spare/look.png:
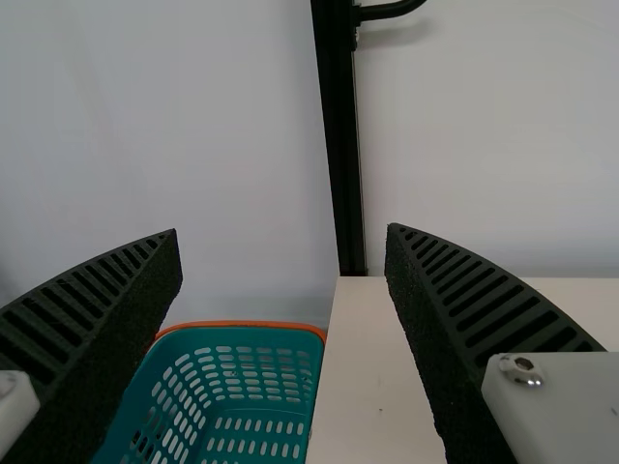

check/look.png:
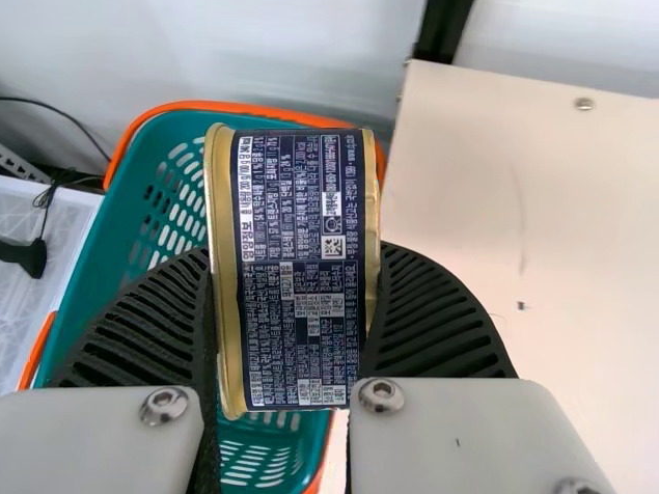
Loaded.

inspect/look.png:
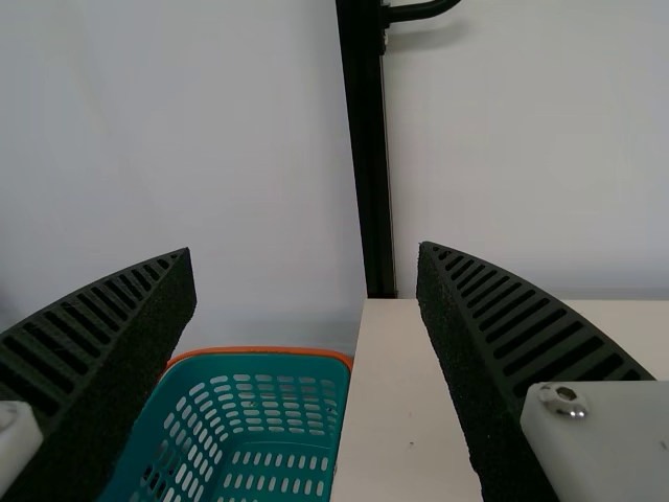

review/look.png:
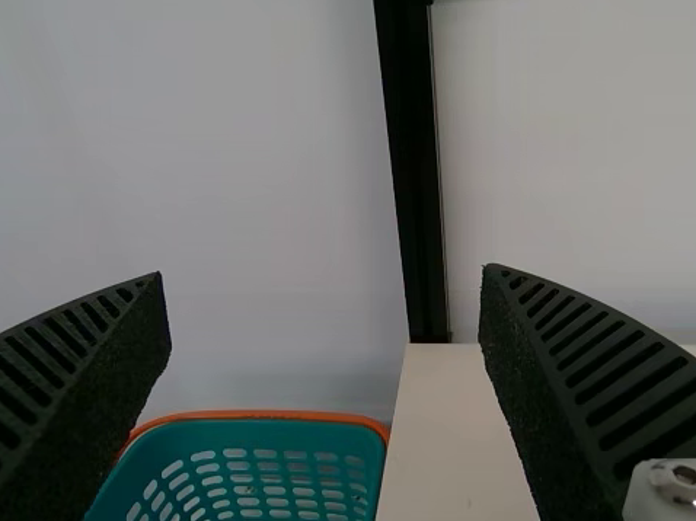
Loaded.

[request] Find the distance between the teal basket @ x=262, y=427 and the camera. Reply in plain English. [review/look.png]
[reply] The camera sees the teal basket @ x=262, y=427 at a depth of 0.586 m.
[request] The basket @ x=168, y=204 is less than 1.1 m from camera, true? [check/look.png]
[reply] yes
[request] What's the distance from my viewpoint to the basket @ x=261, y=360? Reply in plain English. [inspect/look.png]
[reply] The depth of the basket @ x=261, y=360 is 0.587 m.
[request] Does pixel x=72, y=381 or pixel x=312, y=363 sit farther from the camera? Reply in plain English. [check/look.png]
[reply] Between pixel x=72, y=381 and pixel x=312, y=363, the more distant from the lens is pixel x=312, y=363.
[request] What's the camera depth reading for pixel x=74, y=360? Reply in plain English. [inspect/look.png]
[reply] From the lens, pixel x=74, y=360 is about 0.083 m away.
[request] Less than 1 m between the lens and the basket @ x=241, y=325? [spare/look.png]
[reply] yes
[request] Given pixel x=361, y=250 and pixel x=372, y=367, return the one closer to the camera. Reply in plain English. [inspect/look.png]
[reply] Measured from the camera, the closer of pixel x=361, y=250 and pixel x=372, y=367 is pixel x=372, y=367.
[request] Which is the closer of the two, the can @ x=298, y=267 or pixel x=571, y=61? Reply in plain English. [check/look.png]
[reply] Between the can @ x=298, y=267 and pixel x=571, y=61, the lens is nearest to the can @ x=298, y=267.
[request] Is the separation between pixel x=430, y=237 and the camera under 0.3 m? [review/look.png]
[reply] no
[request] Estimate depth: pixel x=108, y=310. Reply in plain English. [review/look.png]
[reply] The range from the camera to pixel x=108, y=310 is 0.114 m.
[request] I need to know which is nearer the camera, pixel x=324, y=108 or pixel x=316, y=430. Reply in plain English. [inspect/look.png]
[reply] Pixel x=324, y=108 and pixel x=316, y=430 differ in depth, and the closer of them is pixel x=324, y=108.
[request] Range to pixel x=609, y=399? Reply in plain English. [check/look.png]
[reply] The photo places pixel x=609, y=399 at a depth of 0.313 m.
